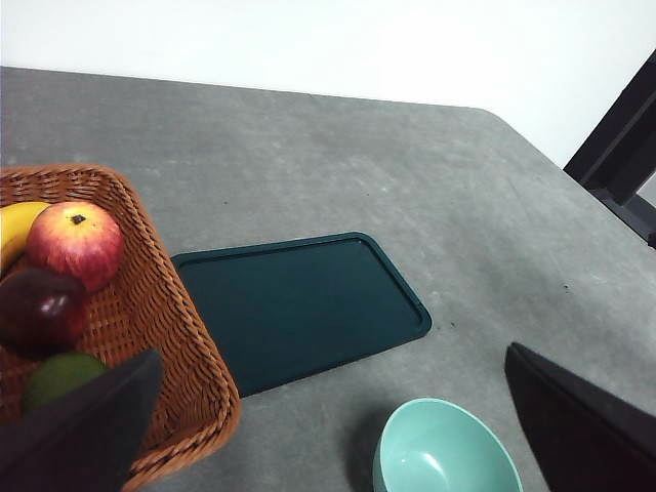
If the gripper must move toward the yellow banana, should it shift right or left in this view?
left
Which of the gripper's sides, right or left, faces the yellow banana from the wrist camera's view?
left
